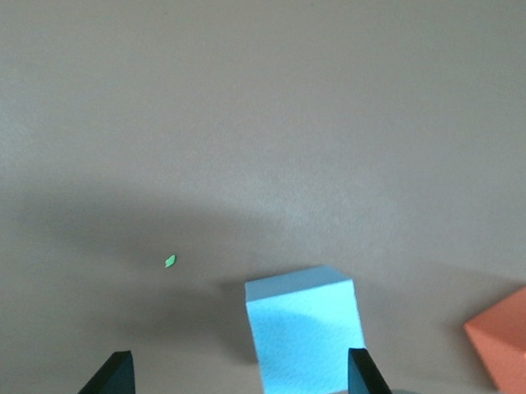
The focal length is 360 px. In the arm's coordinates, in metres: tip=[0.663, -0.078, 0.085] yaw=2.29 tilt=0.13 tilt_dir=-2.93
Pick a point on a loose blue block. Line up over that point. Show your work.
Loose blue block: at (305, 334)
Spot straight below the gripper: (240, 311)
Error right in the picture ≈ 0.035 m
Error up in the picture ≈ 0.000 m
Picture right, in the arm's axes = (cos(yaw), sin(yaw)) = (cos(2.29), sin(2.29)) = (-0.659, 0.752)
Picture up, in the arm's axes = (-sin(yaw), cos(yaw)) = (-0.752, -0.659)
Move = error right × picture right + error up × picture up = 0.035 × (-0.659, 0.752) + 0.000 × (-0.752, -0.659) = (-0.023, 0.026) m
Target = tip + move = (0.663, -0.078) + (-0.023, 0.026) = (0.640, -0.052) m
Distance to move = √((-0.023)² + 0.026²) = 0.035 m
Lined up already (within 0.02 m)? 0.035 ≥ 0.02, so no
